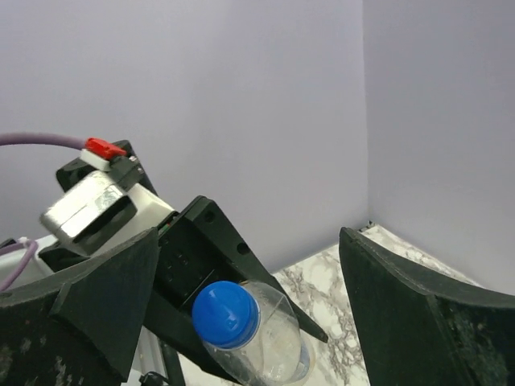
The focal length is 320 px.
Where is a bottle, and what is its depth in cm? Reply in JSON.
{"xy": [245, 323], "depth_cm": 14.4}
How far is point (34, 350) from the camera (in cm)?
6.8
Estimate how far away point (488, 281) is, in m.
0.747
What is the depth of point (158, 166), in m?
0.692
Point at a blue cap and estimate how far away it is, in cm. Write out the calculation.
Location: (226, 311)
Edge pixels: (196, 300), (256, 330)
Size in pixels = sqrt((256 - 196)^2 + (330 - 300)^2) = 67 px
Physical size ≈ 3.2 cm
Distance from the camera = focal length * physical size / size in pixels = 320 * 3.2 / 67 = 15.3 cm
